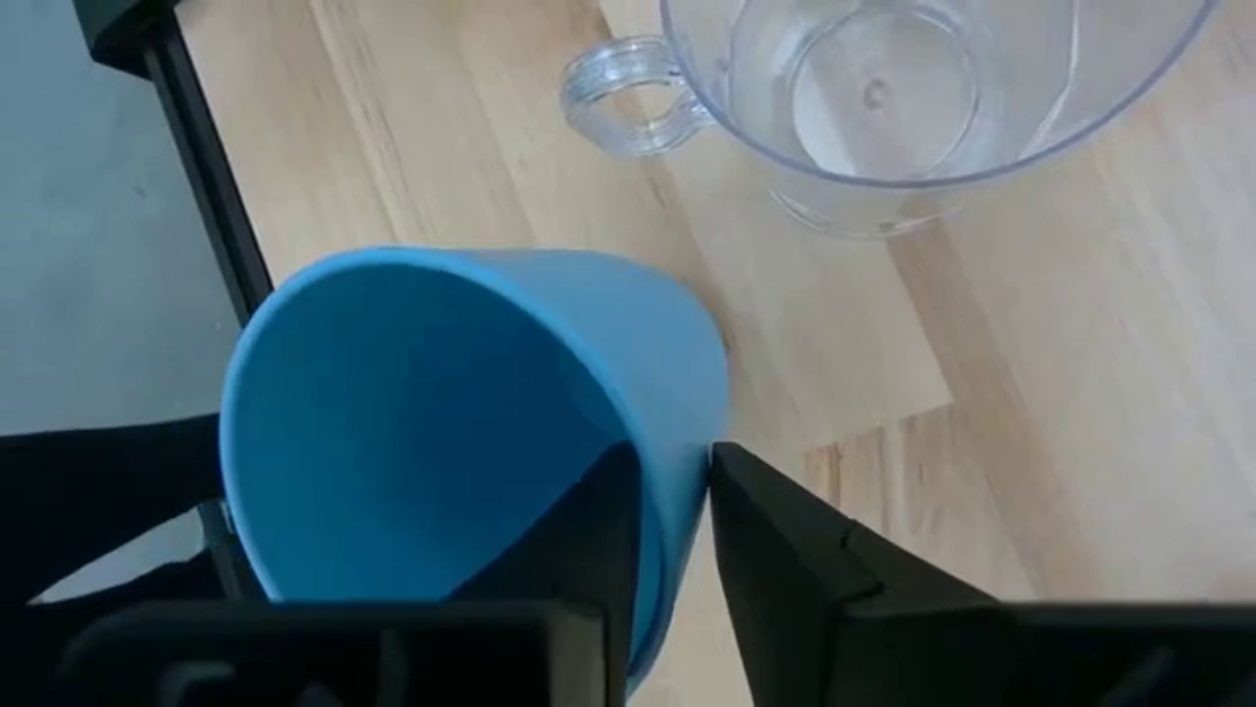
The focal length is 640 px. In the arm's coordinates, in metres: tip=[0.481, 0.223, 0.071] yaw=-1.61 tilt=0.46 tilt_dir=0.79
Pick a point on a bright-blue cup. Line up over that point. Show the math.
Bright-blue cup: pixel (446, 460)
Where the gripper would land: (754, 408)
Offset right in the image ~ -0.055 m
Offset up in the image ~ -0.005 m
Image right, in the arm's axes = (cos(yaw), sin(yaw)) = (cos(-1.61), sin(-1.61)) = (-0.039, -0.999)
Image up, in the arm's axes = (-sin(yaw), cos(yaw)) = (0.999, -0.039)
Move = offset right * image right + offset up * image up = -0.055 * (-0.039, -0.999) + (-0.005) * (0.999, -0.039) = (-0.003, 0.055) m
New position = tip + move = (0.481, 0.223) + (-0.003, 0.055) = (0.478, 0.278) m
Length of the move = sqrt((-0.003)**2 + 0.055**2) = 0.055 m
Lined up to begin with (within 0.02 m)? 0.055 >= 0.02, so no
